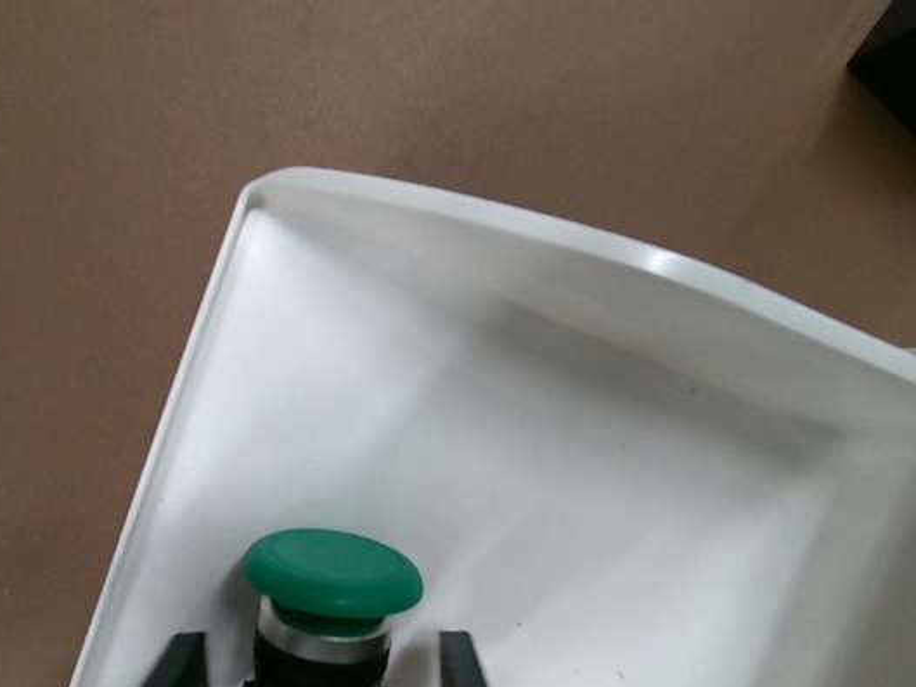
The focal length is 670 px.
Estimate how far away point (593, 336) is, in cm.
16.5
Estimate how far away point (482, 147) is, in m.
0.24
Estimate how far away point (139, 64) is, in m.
0.22
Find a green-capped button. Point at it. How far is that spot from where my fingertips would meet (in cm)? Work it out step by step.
Where the fingertips would meet: pixel (321, 661), depth ≈ 16.4 cm
Green-capped button: pixel (317, 571), depth ≈ 13.4 cm
Ahead = object depth - fingertip depth = 13.4 - 16.4 = -3.0 cm
Right of the fingertips ≈ 0.1 cm
Down from the fingertips ≈ -2.9 cm
Straight-line distance = √(ahead² + right² + down²) = √((-3.0)² + 0.1² + (-2.9)²) = 4.2 cm
